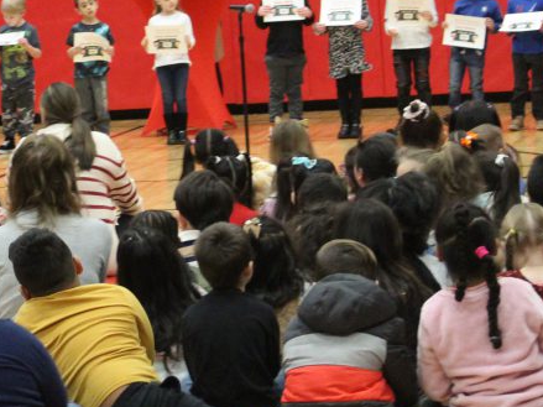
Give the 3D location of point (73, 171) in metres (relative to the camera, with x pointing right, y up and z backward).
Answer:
(-0.72, 0.12, -5.87)

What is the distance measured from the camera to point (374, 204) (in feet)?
16.9

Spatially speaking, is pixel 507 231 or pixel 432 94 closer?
pixel 507 231

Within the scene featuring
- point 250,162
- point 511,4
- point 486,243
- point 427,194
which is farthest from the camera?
point 511,4

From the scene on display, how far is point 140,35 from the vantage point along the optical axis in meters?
15.4

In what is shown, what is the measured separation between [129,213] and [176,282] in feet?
5.88

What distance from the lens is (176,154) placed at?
41.1ft

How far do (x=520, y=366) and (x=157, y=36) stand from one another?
8.60 meters

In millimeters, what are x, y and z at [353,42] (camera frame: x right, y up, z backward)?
(660, 1306, -13178)

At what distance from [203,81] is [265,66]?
159 centimetres

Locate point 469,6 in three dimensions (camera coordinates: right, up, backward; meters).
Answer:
(1.65, 1.64, -13.61)

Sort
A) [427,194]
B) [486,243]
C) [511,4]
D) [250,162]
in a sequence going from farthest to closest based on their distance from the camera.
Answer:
[511,4] > [250,162] > [427,194] > [486,243]

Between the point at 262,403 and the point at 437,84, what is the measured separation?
10.5 metres

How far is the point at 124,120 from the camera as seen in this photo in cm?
1560

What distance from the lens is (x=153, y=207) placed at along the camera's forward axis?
9.83 meters

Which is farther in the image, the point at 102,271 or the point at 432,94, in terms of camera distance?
the point at 432,94

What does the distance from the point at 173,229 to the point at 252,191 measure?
1383 mm

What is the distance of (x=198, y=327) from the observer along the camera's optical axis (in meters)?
4.91

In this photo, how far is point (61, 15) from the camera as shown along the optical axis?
50.4 feet

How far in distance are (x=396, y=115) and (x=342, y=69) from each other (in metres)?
1.70

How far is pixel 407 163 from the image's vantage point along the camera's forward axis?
6505 mm

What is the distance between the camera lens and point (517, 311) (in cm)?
464

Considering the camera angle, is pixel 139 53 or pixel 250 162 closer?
pixel 250 162
